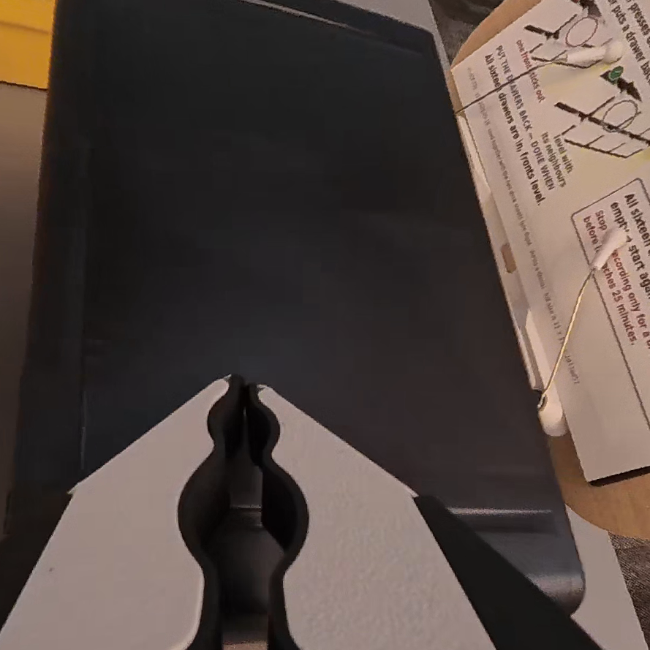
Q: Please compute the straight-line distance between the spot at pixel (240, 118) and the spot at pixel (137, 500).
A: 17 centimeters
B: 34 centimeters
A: A
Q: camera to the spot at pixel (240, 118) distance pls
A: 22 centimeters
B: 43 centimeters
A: A
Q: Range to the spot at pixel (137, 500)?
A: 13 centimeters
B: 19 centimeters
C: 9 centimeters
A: C
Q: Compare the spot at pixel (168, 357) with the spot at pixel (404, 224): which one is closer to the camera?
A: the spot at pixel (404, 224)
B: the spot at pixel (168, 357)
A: B
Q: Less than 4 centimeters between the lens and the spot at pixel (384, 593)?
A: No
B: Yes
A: A
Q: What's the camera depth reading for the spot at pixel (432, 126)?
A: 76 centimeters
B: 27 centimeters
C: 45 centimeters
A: B
